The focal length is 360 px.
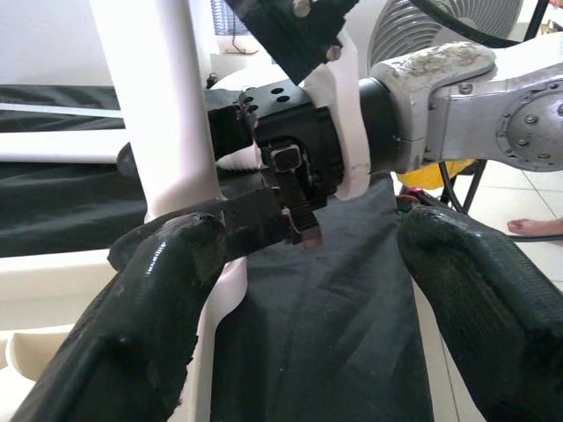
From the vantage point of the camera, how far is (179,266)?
0.242 feet

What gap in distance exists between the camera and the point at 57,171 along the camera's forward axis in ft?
1.280

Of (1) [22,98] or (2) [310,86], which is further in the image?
(1) [22,98]

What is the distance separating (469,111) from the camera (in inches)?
6.58

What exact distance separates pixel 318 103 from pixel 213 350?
159 millimetres

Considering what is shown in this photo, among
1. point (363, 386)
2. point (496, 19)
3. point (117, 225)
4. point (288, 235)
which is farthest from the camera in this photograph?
point (496, 19)

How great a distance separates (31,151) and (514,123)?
459 millimetres

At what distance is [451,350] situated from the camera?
0.077 m

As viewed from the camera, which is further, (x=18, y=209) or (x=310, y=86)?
(x=18, y=209)

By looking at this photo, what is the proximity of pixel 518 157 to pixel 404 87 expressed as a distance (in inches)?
2.71

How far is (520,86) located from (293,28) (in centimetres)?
10.8

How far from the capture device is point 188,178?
0.621 ft

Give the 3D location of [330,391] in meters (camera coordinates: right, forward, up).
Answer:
(0.024, 0.203, -0.105)

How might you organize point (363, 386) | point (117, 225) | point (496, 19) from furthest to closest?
point (496, 19), point (117, 225), point (363, 386)

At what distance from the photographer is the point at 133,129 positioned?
18.2 centimetres

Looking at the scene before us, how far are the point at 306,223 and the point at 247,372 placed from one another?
0.383 feet

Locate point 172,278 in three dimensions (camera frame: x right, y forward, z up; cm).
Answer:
(-2.3, 7.0, -1.4)

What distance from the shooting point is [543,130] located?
0.163 metres

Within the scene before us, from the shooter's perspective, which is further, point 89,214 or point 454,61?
point 89,214

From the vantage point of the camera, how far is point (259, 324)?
240 mm

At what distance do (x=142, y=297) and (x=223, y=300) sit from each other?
17.4cm

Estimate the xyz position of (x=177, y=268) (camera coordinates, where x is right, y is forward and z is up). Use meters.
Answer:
(-0.023, 0.073, -0.012)

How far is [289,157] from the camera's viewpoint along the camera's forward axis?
159mm
